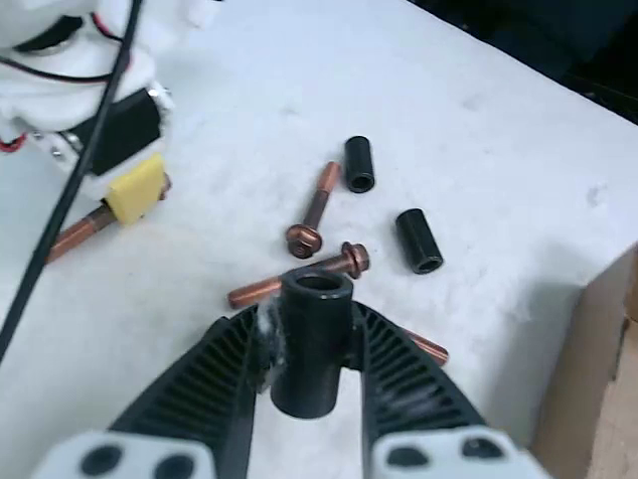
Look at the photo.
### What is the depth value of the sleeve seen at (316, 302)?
11.6 cm

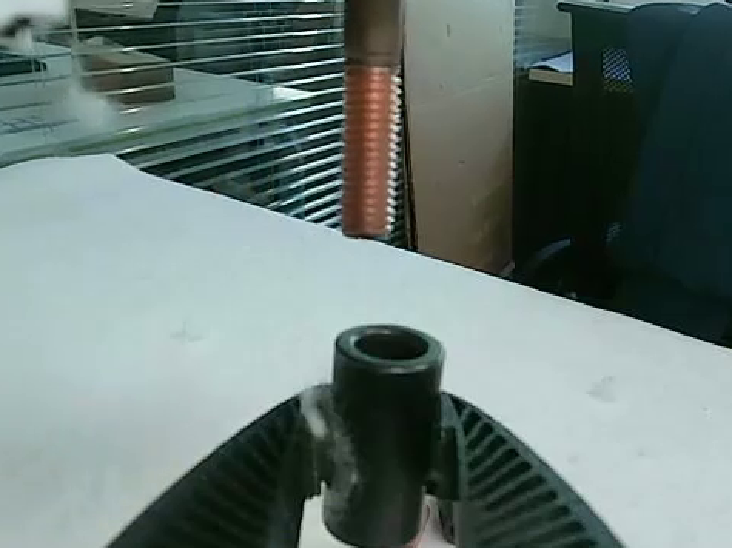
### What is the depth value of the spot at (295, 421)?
12.4 cm

